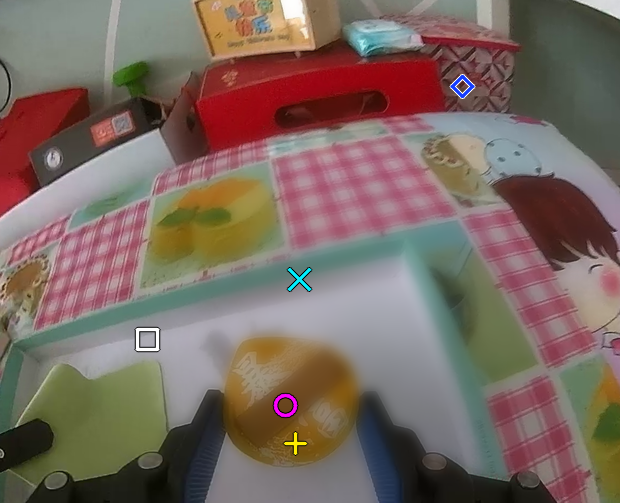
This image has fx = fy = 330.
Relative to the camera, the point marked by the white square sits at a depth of 18.3 centimetres.
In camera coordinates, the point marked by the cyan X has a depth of 18.1 centimetres.
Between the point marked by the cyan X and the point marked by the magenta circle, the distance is 8.8 centimetres.
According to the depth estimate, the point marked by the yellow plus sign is 9.5 centimetres from the camera.
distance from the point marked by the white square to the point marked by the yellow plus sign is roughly 13.2 centimetres
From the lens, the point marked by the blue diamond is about 45.7 centimetres away.
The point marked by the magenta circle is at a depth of 10.1 centimetres.
